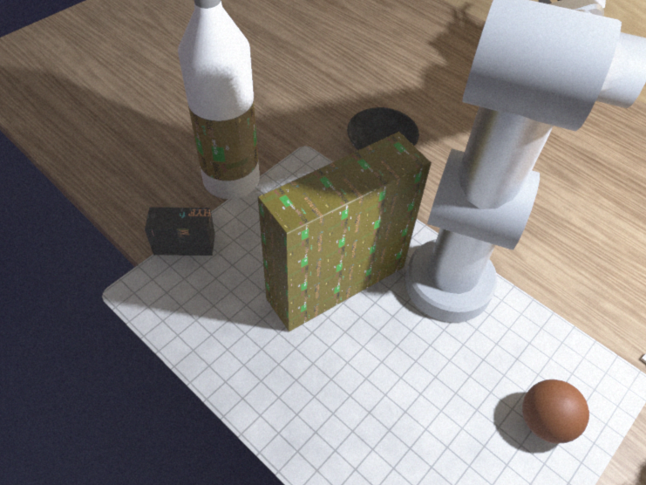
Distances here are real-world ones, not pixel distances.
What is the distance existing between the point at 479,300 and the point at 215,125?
411 millimetres

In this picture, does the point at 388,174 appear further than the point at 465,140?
No

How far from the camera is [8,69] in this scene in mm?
1043

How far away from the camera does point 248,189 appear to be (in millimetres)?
879

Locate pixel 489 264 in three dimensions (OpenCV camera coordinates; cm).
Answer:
(22.3, 3.0, 77.9)

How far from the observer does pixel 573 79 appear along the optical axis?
44.4 cm

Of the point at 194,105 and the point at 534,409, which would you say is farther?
the point at 194,105

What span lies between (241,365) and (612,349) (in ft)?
1.56

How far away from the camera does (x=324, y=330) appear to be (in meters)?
0.75

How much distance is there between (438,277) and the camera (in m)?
0.74

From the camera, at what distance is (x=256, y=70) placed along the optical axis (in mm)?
1065

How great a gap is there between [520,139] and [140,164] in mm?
611

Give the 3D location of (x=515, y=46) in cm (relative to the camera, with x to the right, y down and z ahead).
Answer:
(14.8, -15.0, 44.9)

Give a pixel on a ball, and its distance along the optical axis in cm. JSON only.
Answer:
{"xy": [555, 411], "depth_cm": 62.8}

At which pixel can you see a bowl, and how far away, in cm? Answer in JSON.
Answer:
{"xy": [380, 126], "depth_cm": 97.5}

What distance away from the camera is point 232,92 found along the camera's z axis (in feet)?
2.38

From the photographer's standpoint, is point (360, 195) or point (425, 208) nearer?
point (360, 195)

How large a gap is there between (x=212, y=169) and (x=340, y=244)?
27.1cm

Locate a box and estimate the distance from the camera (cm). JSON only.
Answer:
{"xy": [340, 228], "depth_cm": 63.2}

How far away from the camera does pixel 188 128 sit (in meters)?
0.97
